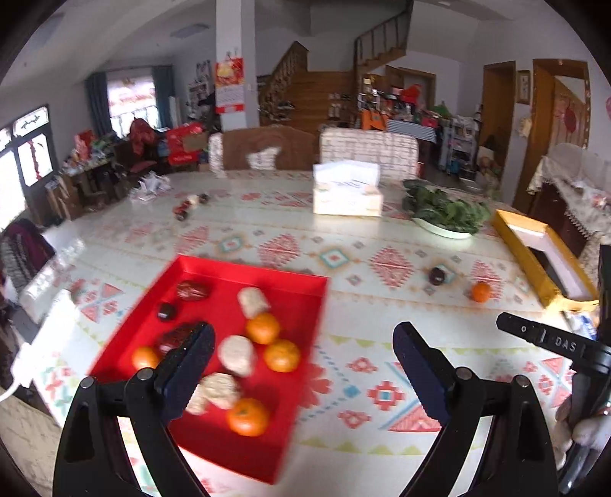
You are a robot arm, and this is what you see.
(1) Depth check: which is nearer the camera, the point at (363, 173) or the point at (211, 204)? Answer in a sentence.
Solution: Between the point at (363, 173) and the point at (211, 204), the one more in the foreground is the point at (363, 173).
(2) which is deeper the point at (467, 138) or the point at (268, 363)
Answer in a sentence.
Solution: In this photo, of the point at (467, 138) and the point at (268, 363), the more distant one is the point at (467, 138).
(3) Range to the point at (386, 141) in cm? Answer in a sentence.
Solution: The estimated depth of the point at (386, 141) from the camera is 83.9 centimetres.
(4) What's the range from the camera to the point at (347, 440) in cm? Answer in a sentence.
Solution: The range from the camera to the point at (347, 440) is 16.2 centimetres.
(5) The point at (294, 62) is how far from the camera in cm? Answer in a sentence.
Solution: The estimated depth of the point at (294, 62) from the camera is 334.4 centimetres.
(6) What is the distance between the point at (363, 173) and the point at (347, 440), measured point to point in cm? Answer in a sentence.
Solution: The vector from the point at (363, 173) to the point at (347, 440) has a length of 45.6 centimetres.
